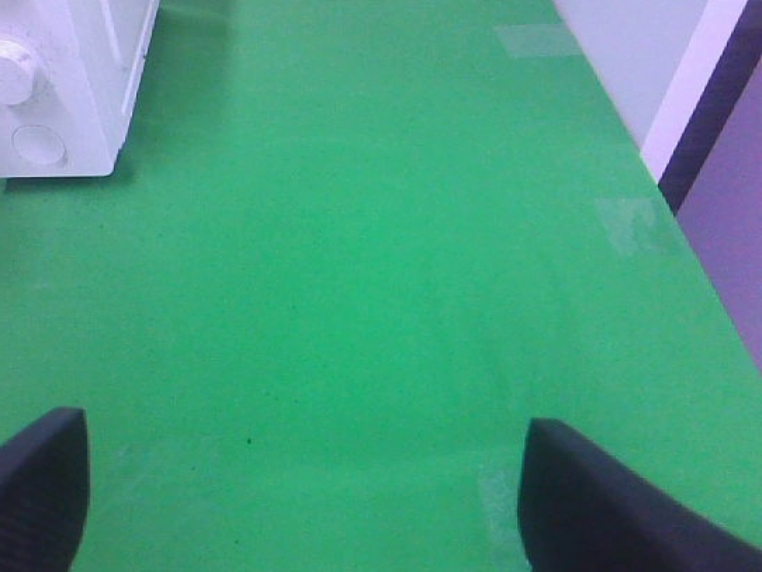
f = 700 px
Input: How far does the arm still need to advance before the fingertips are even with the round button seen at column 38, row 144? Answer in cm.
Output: Approximately 39.7 cm.
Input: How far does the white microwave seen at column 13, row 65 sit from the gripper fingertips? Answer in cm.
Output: About 39.5 cm.
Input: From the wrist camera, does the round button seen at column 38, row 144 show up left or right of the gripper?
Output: Hmm, left.
